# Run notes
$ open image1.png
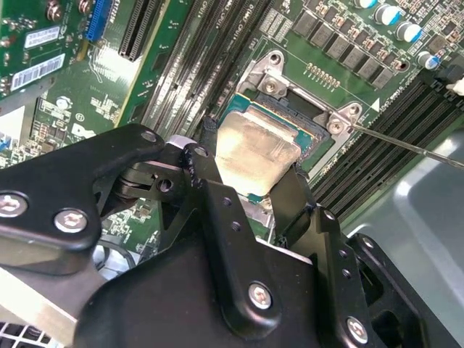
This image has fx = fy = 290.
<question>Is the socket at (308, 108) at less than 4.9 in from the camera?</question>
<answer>no</answer>
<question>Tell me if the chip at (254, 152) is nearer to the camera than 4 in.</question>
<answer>no</answer>
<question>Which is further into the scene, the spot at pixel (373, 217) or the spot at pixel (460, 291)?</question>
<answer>the spot at pixel (373, 217)</answer>
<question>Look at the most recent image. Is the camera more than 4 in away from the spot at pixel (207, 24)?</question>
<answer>yes</answer>
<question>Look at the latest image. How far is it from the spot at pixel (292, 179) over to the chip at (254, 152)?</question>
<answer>around 0.9 in</answer>
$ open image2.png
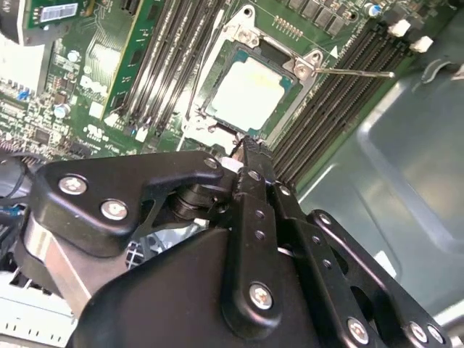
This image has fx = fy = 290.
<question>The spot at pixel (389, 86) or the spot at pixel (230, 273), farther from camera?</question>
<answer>the spot at pixel (389, 86)</answer>
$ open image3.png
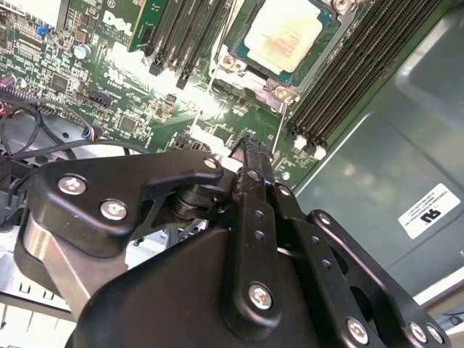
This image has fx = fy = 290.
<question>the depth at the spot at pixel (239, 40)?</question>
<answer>around 7.9 in</answer>
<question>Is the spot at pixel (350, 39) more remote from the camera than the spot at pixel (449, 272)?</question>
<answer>yes</answer>
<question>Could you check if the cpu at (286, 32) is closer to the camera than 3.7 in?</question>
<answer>no</answer>
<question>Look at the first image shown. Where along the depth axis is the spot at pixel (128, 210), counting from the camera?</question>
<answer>around 8.5 in</answer>
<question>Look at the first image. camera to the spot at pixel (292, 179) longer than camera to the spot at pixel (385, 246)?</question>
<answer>no</answer>
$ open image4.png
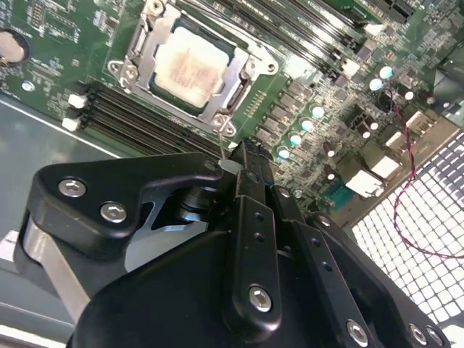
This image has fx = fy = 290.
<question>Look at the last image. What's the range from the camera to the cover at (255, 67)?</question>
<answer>around 7.6 in</answer>
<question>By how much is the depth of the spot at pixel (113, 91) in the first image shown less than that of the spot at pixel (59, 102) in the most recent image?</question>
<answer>2.1 in</answer>
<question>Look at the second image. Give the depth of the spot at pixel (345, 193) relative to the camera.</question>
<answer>around 8.5 in</answer>
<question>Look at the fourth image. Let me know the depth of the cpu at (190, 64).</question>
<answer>around 7.5 in</answer>
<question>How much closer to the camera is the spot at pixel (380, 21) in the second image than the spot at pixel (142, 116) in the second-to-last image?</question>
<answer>2.4 in</answer>
